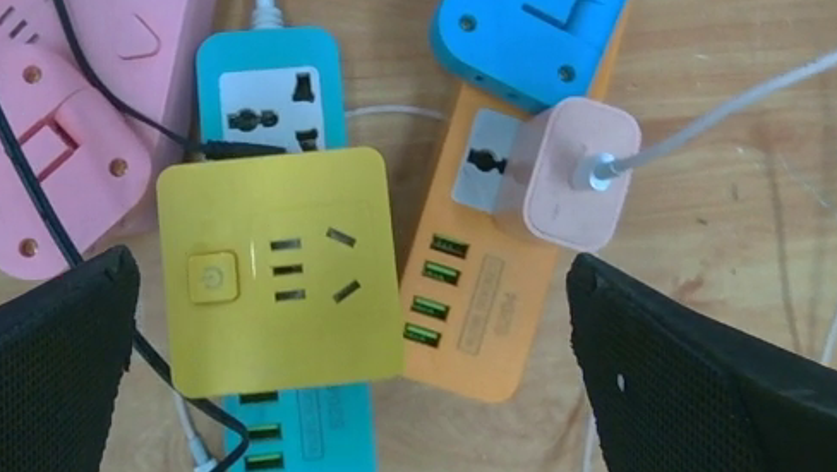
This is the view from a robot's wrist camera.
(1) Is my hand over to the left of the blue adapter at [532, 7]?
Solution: yes
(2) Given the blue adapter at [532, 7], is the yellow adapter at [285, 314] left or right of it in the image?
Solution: left
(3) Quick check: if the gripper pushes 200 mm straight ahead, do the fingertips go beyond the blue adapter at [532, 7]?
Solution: yes
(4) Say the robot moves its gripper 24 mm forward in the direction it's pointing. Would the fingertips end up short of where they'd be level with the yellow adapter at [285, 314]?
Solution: no
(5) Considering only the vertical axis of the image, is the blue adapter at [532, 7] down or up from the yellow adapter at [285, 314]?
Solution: up
